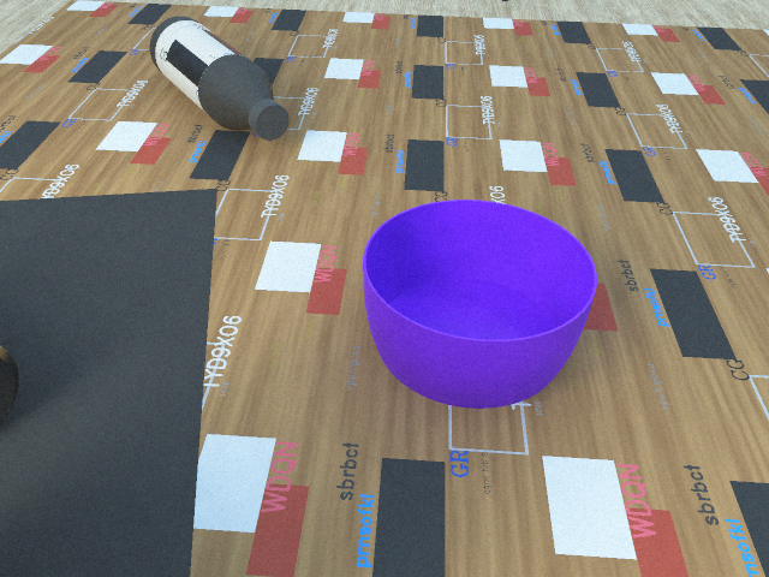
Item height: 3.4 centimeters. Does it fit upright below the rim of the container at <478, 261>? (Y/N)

Y

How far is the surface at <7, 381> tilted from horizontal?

90°

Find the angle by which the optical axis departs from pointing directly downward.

51°

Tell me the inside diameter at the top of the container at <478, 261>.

12.3 centimeters

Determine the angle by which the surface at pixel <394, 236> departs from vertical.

2°

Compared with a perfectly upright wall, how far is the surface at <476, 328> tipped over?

90°

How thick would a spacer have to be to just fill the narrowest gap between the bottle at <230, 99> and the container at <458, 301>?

19.5 centimeters

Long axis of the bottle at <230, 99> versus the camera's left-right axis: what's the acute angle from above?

55°

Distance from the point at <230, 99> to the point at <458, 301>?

27.2 centimeters

